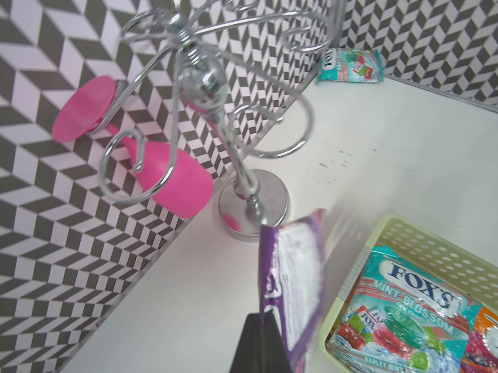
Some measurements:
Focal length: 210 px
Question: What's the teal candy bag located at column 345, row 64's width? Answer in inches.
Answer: 3.5 in

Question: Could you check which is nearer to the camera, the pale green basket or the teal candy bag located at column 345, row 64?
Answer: The pale green basket

